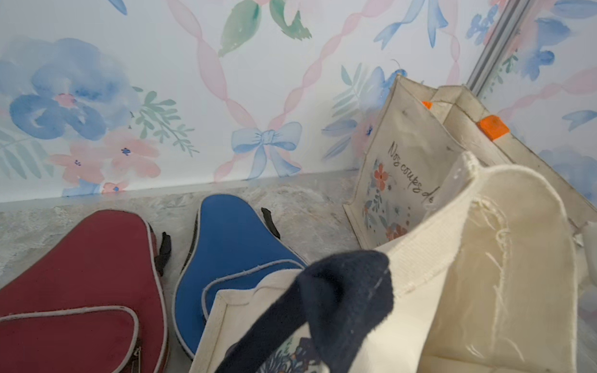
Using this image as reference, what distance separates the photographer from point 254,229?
0.500 m

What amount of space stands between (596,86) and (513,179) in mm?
657

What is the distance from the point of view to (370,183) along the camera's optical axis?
0.544 m

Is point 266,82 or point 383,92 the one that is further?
point 383,92

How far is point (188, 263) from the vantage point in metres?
0.429

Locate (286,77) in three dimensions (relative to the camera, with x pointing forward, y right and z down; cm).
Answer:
(58.3, -1.8, -17.7)

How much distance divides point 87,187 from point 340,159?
19.15 inches

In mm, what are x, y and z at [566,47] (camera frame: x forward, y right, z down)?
(610, 527, -255)

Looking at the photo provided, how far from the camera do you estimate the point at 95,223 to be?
44.7 cm

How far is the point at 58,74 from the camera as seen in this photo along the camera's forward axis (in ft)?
1.478

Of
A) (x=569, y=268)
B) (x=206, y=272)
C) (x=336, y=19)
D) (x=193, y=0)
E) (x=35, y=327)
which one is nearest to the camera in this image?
(x=569, y=268)

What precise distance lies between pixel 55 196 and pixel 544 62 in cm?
93.0

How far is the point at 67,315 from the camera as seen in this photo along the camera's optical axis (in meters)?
0.345

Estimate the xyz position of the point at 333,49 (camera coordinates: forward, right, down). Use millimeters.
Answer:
(585, 64, -226)

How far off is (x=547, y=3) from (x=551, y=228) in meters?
0.737

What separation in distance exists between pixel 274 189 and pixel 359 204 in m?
0.169

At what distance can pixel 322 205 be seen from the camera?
631 mm

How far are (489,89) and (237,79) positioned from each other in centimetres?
59.7

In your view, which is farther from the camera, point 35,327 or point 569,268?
point 35,327

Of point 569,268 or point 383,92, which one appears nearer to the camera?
point 569,268

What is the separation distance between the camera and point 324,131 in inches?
26.94

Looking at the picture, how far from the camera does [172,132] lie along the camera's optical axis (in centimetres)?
55.4

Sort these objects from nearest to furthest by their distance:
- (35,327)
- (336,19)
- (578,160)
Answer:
1. (35,327)
2. (336,19)
3. (578,160)
